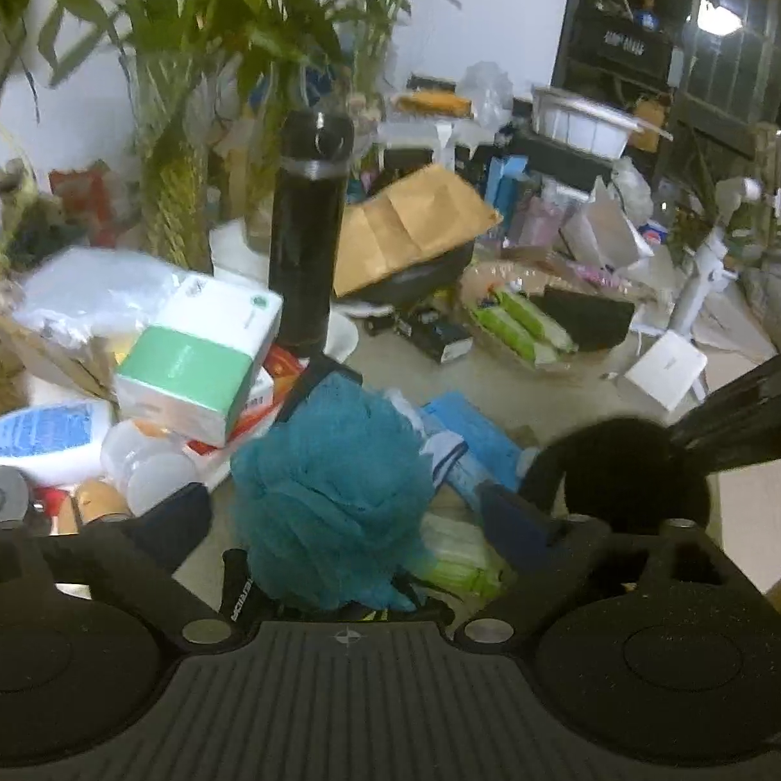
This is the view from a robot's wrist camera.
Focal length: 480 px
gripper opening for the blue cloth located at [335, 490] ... 106 mm
